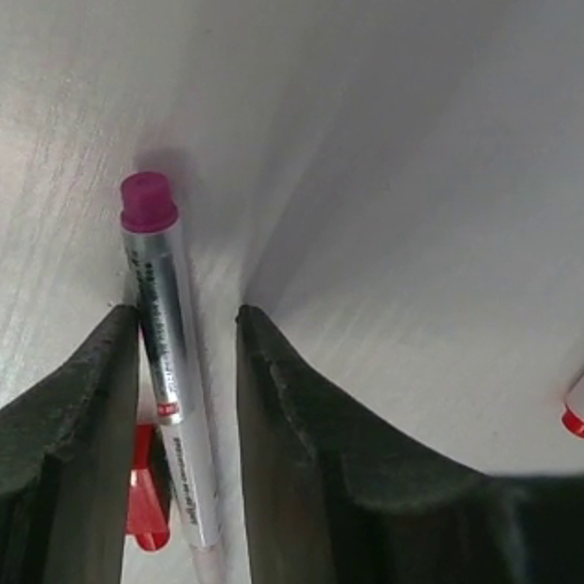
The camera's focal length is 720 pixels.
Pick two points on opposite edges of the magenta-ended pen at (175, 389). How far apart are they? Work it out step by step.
True span: about 1.0 cm
Endpoints: (155, 394), (202, 385)
Span in pixels = sqrt((202 - 155)^2 + (394 - 385)^2) = 48 px
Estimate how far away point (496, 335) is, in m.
0.150
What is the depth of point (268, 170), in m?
0.131
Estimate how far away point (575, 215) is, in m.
0.134
